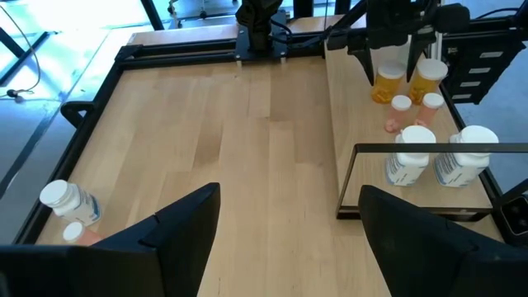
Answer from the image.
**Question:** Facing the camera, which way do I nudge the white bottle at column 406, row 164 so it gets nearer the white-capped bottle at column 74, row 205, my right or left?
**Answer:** right

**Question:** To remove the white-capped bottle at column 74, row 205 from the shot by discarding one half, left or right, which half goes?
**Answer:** left

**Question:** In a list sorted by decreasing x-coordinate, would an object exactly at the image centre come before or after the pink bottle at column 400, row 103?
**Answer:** after

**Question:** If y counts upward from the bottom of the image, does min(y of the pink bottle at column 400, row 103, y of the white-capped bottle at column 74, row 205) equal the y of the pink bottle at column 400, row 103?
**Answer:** no

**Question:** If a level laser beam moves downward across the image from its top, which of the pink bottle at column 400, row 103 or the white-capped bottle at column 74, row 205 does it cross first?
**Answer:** the pink bottle

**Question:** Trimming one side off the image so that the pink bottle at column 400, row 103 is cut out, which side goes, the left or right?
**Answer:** right

